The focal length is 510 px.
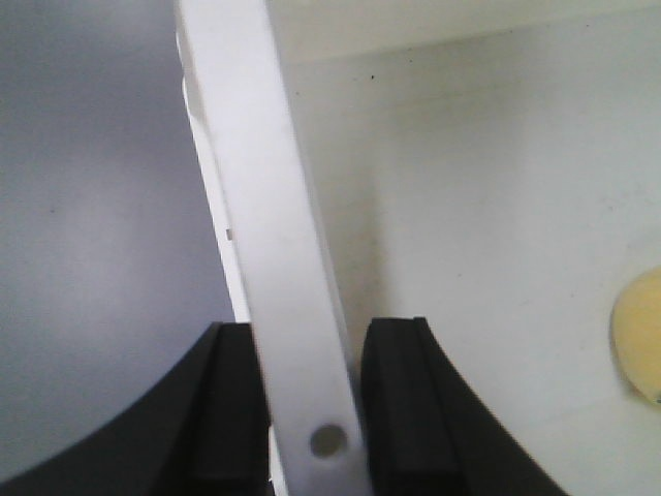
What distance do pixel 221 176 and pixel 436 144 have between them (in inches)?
10.15

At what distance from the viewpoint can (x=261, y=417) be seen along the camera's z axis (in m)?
0.085

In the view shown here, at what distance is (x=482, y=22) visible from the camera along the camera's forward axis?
1.072 feet

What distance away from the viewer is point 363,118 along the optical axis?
0.321 m

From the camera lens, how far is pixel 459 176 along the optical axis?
32.2cm

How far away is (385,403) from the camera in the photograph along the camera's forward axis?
8.1cm

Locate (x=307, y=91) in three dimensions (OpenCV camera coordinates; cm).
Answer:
(-0.7, -8.3, 31.6)

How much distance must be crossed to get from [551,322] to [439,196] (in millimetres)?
106

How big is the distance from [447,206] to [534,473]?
25.9 centimetres

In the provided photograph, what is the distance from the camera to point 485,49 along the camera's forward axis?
34.4cm

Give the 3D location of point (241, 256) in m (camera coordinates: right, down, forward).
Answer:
(-0.013, 0.005, 0.086)

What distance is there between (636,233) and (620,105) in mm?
87

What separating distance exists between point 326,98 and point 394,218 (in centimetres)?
8.6

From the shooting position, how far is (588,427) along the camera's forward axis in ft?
1.047

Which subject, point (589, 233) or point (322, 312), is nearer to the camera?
point (322, 312)

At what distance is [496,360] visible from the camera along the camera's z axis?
0.317 m

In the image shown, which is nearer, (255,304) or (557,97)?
(255,304)

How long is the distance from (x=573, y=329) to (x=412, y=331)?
0.270 meters

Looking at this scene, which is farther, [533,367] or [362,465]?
[533,367]

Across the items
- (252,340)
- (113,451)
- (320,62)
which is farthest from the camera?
(320,62)

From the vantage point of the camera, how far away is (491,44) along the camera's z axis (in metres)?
0.345

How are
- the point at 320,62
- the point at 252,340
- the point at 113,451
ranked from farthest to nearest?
the point at 320,62
the point at 252,340
the point at 113,451

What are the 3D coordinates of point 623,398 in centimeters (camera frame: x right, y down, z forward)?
(19.2, 10.9, 32.4)
